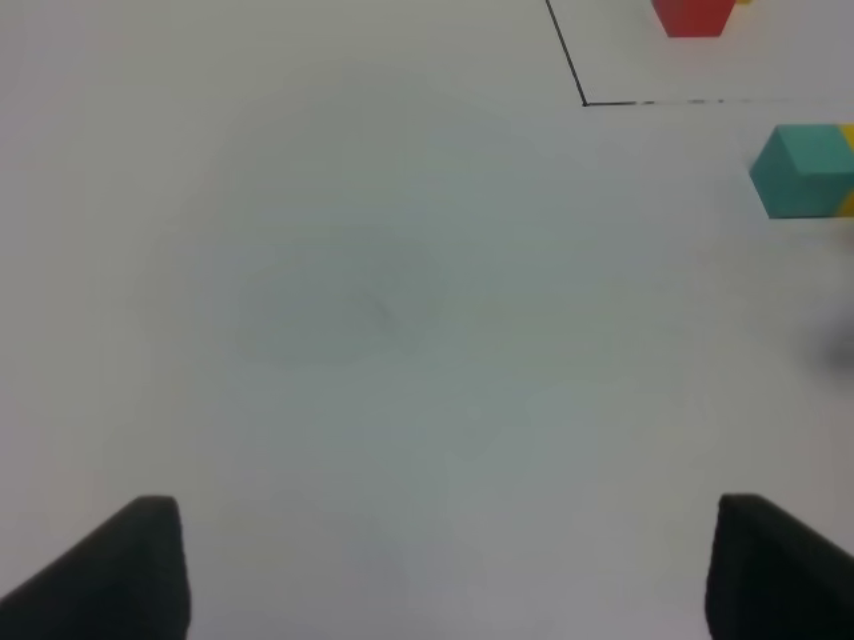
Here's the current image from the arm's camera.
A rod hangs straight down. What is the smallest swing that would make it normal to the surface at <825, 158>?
About 2 deg
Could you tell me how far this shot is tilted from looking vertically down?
About 35 deg
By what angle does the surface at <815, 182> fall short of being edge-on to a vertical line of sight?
About 2 deg
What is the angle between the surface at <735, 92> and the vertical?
About 90 deg
